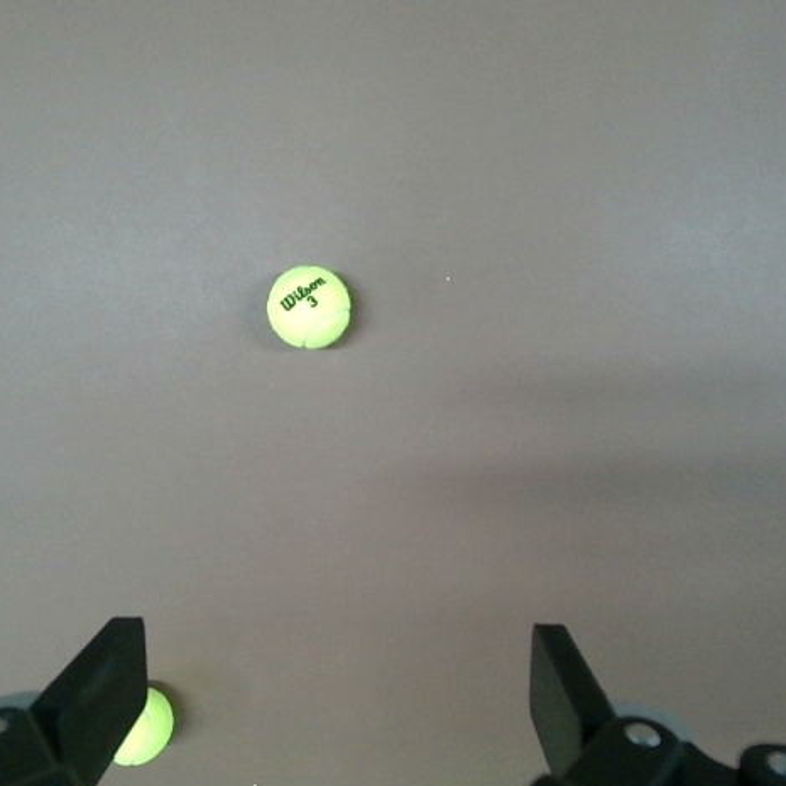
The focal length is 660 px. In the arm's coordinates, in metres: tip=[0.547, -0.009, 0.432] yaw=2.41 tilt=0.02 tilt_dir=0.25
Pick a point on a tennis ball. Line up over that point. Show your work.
Tennis ball: pixel (310, 305)
Where the gripper would land: (375, 431)
Offset right in the image ≈ -0.048 m
Offset up in the image ≈ 0.112 m
Image right, in the arm's axes = (cos(yaw), sin(yaw)) = (cos(2.41), sin(2.41)) = (-0.744, 0.668)
Image up, in the arm's axes = (-sin(yaw), cos(yaw)) = (-0.668, -0.744)
Move = offset right × image right + offset up × image up = -0.048 × (-0.744, 0.668) + 0.112 × (-0.668, -0.744) = (-0.039, -0.115) m
Target = tip + move = (0.547, -0.009) + (-0.039, -0.115) = (0.508, -0.124) m
Length of the move = √((-0.039)² + (-0.115)²) = 0.121 m
Lined up already (within 0.02 m)? 0.121 ≥ 0.02, so no
